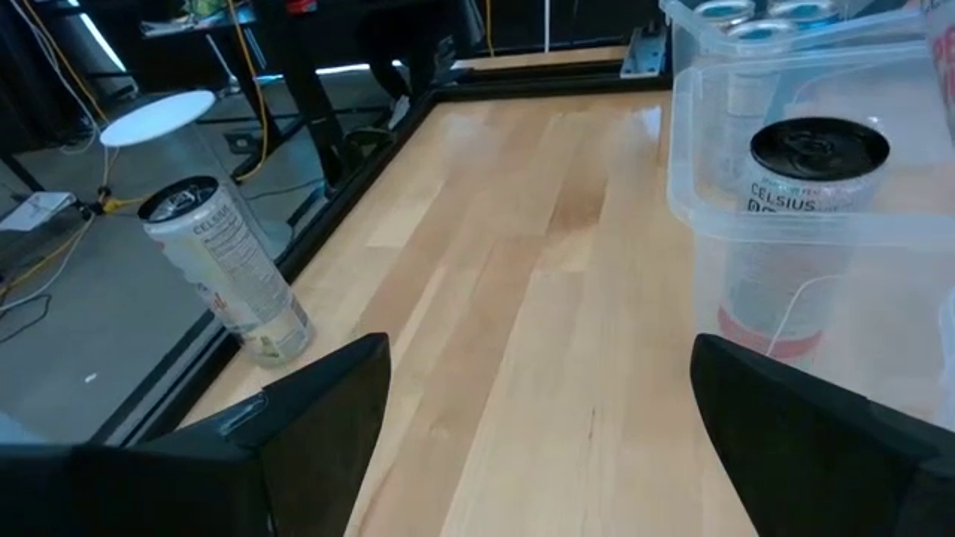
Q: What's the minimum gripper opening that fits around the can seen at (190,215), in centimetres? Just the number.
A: 5.4
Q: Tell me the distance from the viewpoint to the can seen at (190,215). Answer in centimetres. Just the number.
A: 31.0
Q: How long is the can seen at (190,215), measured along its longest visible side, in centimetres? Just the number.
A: 16.0
